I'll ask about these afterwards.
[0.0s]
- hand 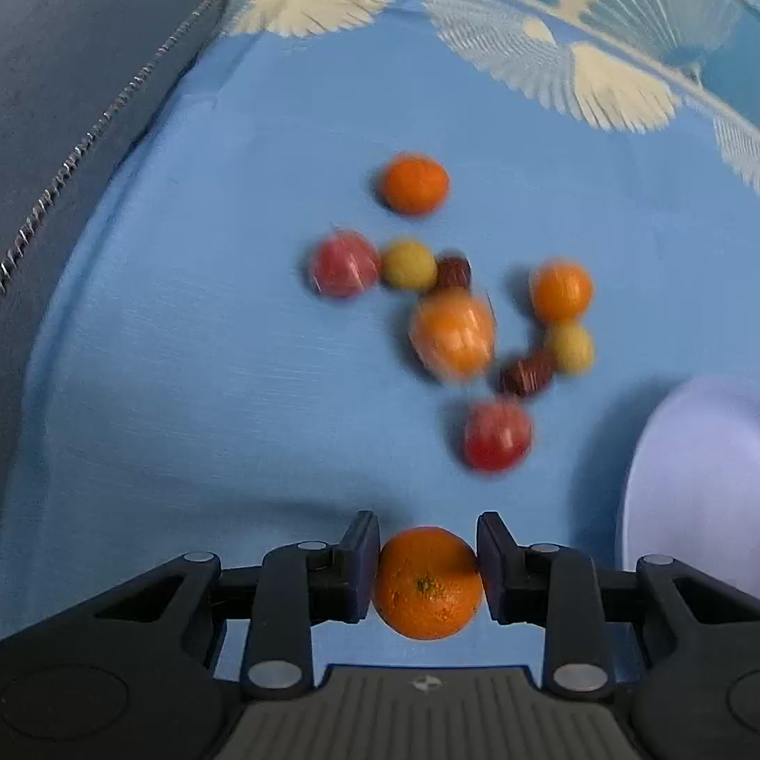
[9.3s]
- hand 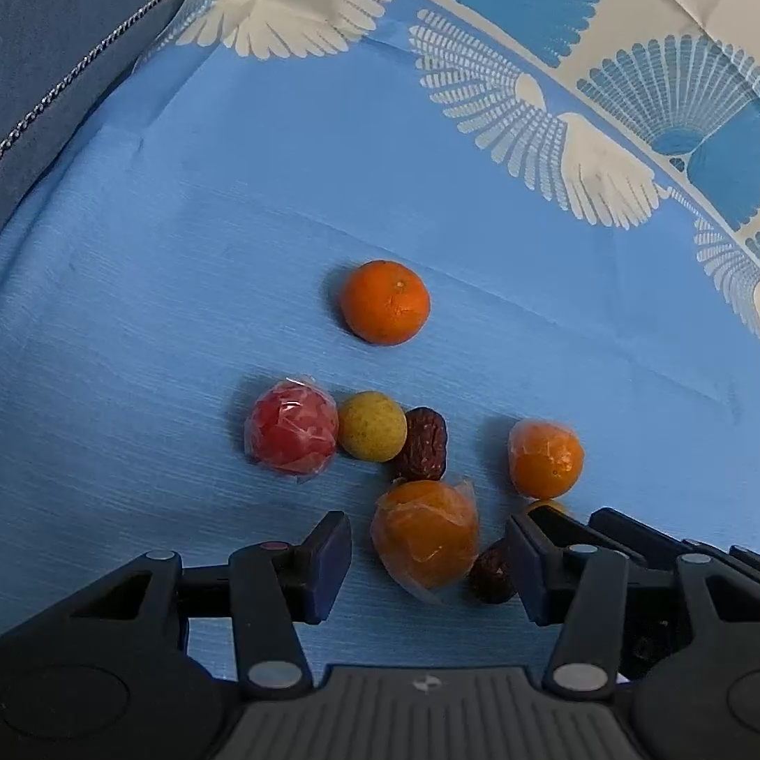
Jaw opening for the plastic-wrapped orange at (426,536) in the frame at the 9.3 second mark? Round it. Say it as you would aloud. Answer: four centimetres
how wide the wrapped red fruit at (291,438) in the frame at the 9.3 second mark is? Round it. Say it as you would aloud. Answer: three centimetres
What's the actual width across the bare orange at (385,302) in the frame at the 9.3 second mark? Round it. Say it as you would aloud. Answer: four centimetres
